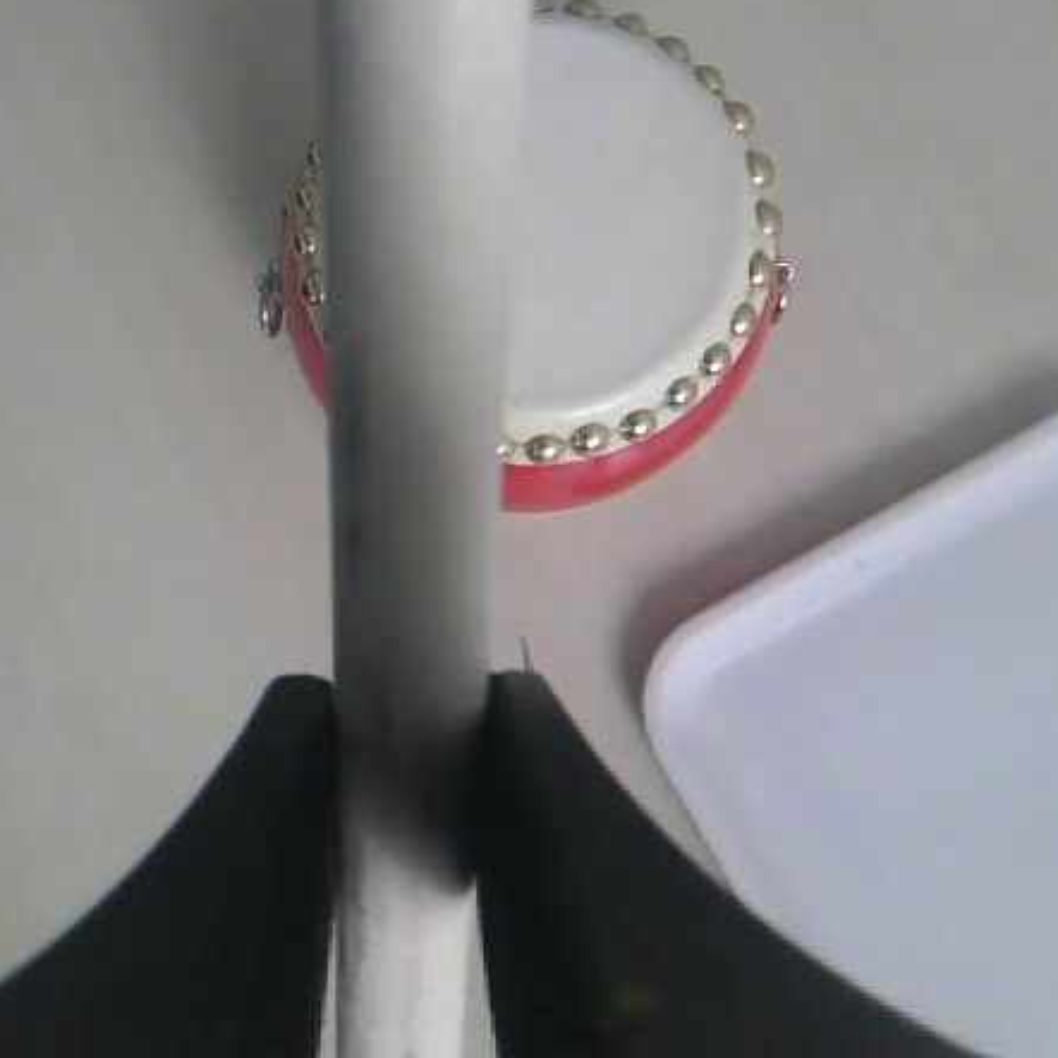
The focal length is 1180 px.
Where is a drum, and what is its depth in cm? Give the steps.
Location: (652, 281)
Edge pixels: (635, 481), (670, 37)
Apparent size = sqrt((670 - 635)**2 + (481 - 37)**2) = 445 px
Real size ~ 11.8 cm
Distance from the camera = focal length * real size / apparent size = 1180 * 11.8 / 445 = 31.3 cm
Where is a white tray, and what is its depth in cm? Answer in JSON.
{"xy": [908, 736], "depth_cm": 36.8}
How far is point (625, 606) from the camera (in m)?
0.380
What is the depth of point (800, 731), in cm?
37.0
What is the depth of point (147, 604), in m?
0.390
